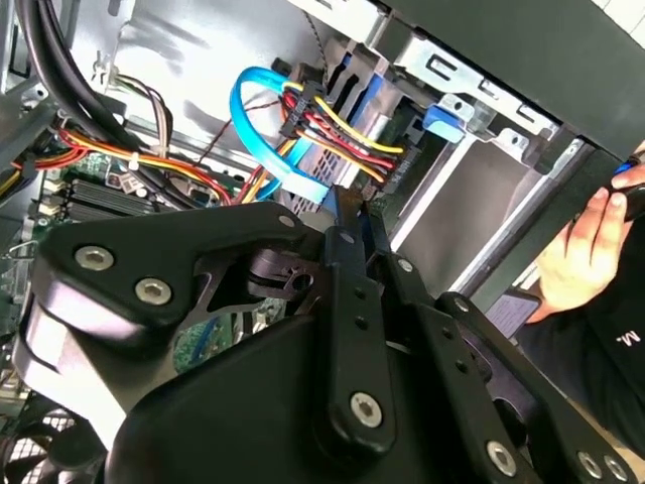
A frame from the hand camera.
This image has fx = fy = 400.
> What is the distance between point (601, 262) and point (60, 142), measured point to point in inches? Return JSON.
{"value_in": 18.8}
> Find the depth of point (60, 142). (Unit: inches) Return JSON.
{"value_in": 10.3}
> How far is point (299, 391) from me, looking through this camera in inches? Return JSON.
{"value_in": 2.8}
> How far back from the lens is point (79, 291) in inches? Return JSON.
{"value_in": 2.5}
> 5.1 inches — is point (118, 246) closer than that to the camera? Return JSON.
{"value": true}
